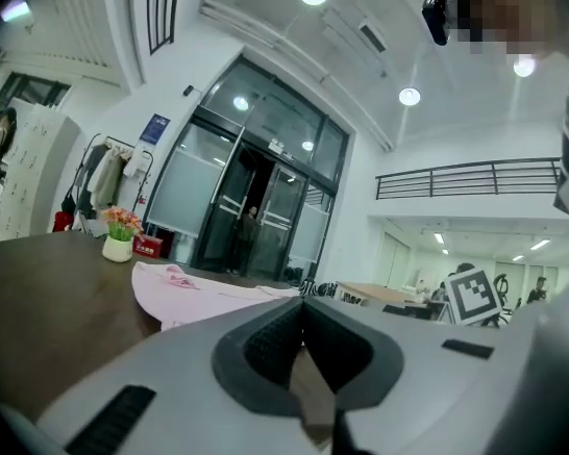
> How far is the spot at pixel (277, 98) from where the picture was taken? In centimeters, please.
290.8 centimeters
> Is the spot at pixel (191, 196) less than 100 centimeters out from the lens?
No
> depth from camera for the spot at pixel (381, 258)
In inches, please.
186.7 inches
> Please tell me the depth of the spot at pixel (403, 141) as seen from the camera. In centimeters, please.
355.9 centimeters
